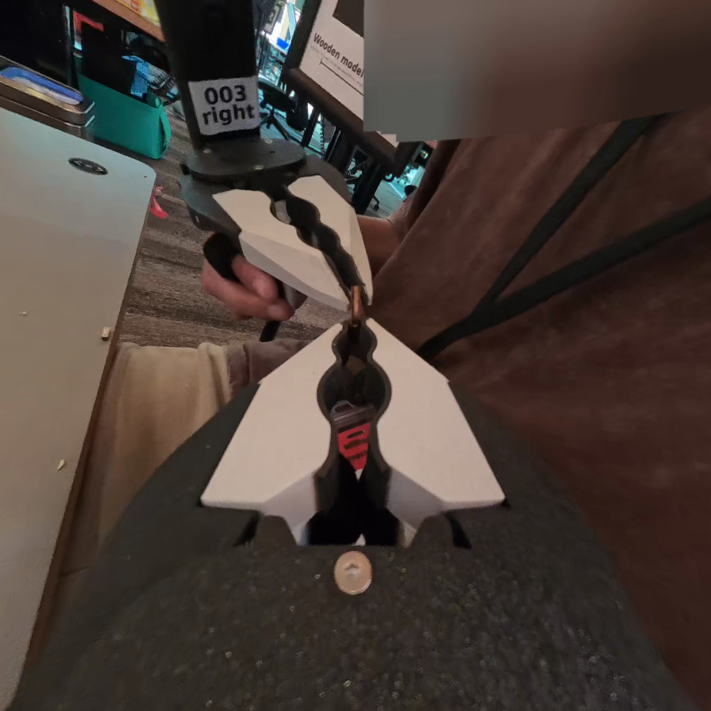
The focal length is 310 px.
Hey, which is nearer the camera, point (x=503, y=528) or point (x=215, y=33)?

Of point (x=503, y=528) and point (x=215, y=33), nearest the camera position is point (x=503, y=528).

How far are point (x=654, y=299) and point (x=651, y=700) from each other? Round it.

From point (x=654, y=299) to point (x=651, y=700) it is 14 cm.

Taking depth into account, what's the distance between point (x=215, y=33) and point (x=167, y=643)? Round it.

The estimated distance from point (x=167, y=643) to point (x=215, y=33) is 24 cm.

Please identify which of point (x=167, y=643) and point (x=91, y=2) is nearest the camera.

Comparing point (x=167, y=643) and point (x=91, y=2), the smaller distance from the camera belongs to point (x=167, y=643).

